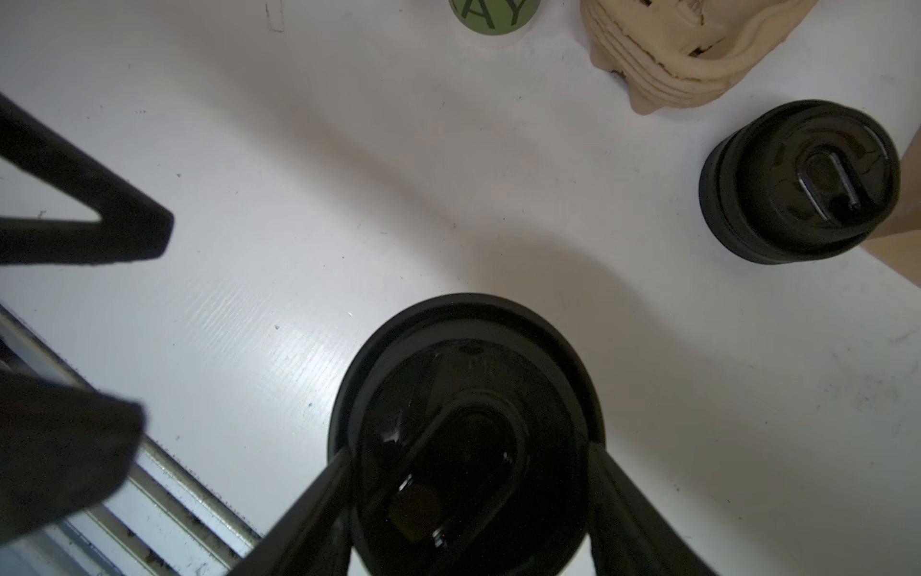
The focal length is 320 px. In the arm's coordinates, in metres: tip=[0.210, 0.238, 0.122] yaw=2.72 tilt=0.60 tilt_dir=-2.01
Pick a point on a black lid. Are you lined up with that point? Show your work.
Black lid: pixel (465, 423)
Spot straight below the gripper: (467, 465)
Gap right in the picture ≈ 0.000 m
Gap up in the picture ≈ 0.012 m
Picture right, in the arm's axes = (cos(yaw), sin(yaw)) = (cos(2.72), sin(2.72)) = (-0.912, 0.409)
Picture up, in the arm's axes = (-sin(yaw), cos(yaw)) = (-0.409, -0.912)
Move = gap right * picture right + gap up * picture up = 0.000 * (-0.912, 0.409) + 0.012 * (-0.409, -0.912) = (-0.005, -0.011) m
Target = tip + move = (0.210, 0.238) + (-0.005, -0.011) = (0.205, 0.227) m
Distance to move = sqrt((-0.005)^2 + (-0.011)^2) = 0.012 m
Lined up (within 0.02 m)? 0.012 < 0.02, so yes
